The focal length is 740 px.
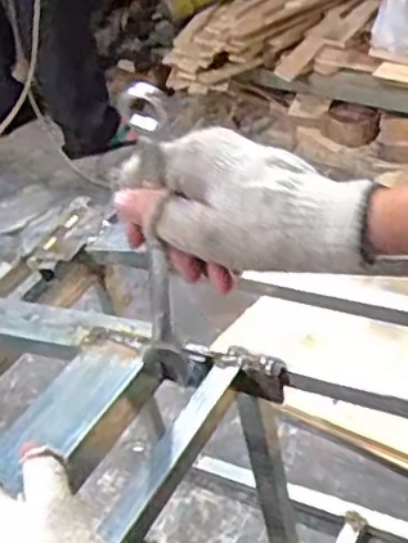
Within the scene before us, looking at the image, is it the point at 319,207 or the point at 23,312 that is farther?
the point at 23,312

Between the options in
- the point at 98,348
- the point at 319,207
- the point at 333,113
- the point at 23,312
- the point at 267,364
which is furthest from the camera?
the point at 333,113

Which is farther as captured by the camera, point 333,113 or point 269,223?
point 333,113

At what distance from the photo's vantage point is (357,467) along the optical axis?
0.928 m

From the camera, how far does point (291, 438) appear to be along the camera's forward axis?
974 millimetres

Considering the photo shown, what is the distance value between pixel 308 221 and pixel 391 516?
22.42 inches

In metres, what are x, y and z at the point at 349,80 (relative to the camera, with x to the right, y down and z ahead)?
(0.299, -0.393, 1.497)

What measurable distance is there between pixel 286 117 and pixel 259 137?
0.076m

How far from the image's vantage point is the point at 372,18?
1527 mm

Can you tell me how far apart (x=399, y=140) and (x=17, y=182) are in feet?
2.672

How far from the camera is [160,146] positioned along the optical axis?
0.426 m

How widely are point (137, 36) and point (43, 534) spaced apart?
1521mm

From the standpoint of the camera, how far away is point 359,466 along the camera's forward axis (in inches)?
36.61

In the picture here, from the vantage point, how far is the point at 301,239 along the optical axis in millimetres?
399

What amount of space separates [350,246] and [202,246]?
8.1 centimetres

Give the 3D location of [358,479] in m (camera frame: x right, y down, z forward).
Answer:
(0.192, 0.258, 0.912)

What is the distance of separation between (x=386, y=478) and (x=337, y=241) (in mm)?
599

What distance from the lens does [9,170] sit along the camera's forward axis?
5.508ft

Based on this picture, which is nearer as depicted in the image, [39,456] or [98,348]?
[39,456]

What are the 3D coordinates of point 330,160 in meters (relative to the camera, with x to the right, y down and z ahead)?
(0.267, -0.235, 1.547)

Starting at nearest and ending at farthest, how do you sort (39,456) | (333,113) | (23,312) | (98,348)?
(39,456) → (98,348) → (23,312) → (333,113)

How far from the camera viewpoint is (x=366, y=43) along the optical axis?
4.948 feet

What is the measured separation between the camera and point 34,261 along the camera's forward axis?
0.688 metres
